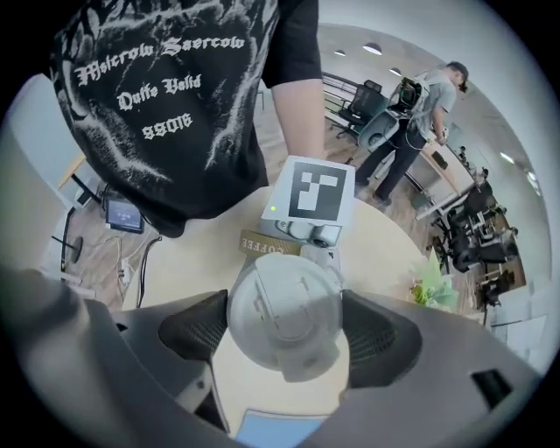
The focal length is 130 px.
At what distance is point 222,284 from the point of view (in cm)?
24.6

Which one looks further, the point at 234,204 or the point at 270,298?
the point at 234,204

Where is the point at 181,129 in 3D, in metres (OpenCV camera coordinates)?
(-0.130, -0.123, 0.121)

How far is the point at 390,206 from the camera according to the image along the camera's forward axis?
4.887 feet

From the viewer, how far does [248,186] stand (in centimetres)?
32.8

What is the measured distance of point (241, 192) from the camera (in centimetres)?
32.2

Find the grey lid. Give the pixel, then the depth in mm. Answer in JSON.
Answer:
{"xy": [285, 314], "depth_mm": 72}

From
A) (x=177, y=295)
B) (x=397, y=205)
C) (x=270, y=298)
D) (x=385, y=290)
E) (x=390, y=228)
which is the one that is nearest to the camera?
(x=270, y=298)

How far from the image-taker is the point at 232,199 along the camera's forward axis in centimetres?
31.5

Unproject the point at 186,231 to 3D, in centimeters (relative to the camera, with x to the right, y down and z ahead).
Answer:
(-23.7, 1.3, 28.2)

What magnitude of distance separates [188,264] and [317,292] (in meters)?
0.293

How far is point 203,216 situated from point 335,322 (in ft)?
1.108

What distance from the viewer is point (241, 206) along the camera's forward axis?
0.331 metres

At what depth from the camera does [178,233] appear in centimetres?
27.0

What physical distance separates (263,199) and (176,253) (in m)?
0.256

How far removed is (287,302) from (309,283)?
1.8 cm

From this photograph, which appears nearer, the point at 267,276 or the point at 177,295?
the point at 267,276

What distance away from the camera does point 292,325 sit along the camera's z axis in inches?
2.77
